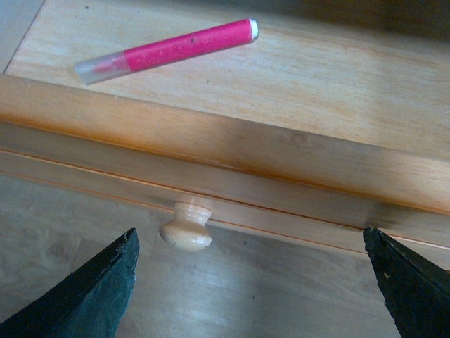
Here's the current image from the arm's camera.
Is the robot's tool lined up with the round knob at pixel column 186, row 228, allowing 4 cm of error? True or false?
True
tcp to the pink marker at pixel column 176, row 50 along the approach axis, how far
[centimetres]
About 10.9 cm
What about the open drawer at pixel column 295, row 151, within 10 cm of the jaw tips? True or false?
True
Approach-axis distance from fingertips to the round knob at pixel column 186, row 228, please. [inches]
About 0.4 in
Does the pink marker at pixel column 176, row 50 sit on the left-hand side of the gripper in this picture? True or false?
True
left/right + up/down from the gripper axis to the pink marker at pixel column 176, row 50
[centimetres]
3.8 cm to the left, 4.9 cm up
